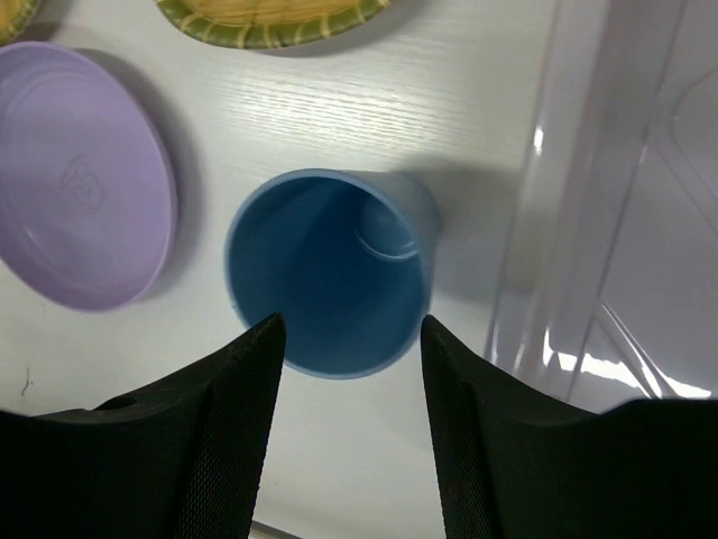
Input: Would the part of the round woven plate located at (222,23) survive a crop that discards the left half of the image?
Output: no
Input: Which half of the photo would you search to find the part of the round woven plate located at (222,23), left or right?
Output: left
